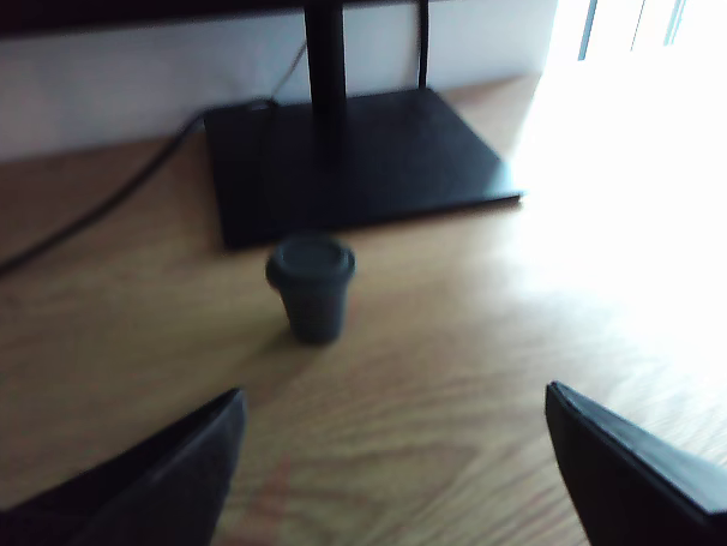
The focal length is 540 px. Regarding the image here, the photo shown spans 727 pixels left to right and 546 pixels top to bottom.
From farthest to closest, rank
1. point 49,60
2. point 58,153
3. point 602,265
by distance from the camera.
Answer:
point 58,153 > point 49,60 > point 602,265

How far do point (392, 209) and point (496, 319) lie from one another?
0.096m

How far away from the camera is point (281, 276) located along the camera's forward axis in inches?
8.26

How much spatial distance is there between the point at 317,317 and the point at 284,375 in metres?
0.027

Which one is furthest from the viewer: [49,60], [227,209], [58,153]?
[58,153]

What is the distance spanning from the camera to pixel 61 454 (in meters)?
0.196

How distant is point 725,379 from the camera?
213 mm

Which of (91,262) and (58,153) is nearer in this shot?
(91,262)

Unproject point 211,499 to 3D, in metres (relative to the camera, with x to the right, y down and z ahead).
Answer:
(-0.031, 0.047, 0.112)

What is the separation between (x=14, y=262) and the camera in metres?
0.292

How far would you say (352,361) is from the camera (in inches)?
8.93

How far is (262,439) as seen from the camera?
19.8cm

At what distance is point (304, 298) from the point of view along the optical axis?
21.1 centimetres

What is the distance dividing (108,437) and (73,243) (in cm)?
14.7

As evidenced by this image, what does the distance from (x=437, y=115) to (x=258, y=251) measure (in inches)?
7.32

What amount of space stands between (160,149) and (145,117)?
29 millimetres

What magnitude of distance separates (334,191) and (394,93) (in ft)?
0.480

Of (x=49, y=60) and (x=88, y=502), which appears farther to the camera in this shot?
(x=49, y=60)

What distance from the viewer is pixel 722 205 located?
313mm

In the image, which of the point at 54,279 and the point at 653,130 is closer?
the point at 54,279

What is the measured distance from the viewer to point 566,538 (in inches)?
6.54

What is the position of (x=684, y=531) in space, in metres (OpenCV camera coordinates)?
(0.047, 0.038, 0.080)

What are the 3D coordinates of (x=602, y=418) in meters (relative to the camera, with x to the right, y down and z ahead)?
(0.047, 0.029, 0.107)
